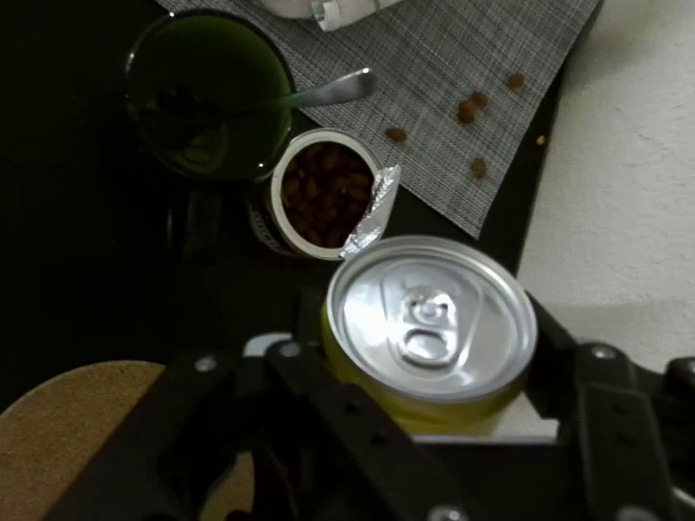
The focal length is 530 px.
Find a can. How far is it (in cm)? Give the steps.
Location: (428, 320)
Edges: (342, 264), (516, 395)
Size in pixels = sqrt((516 - 342)^2 + (395 - 264)^2) = 218 px
Physical size ≈ 5.8 cm
Distance from the camera = focal length * physical size / size in pixels = 530 * 5.8 / 218 = 14.1 cm
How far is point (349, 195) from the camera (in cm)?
37.0
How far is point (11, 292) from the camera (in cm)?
32.7
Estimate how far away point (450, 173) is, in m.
0.46
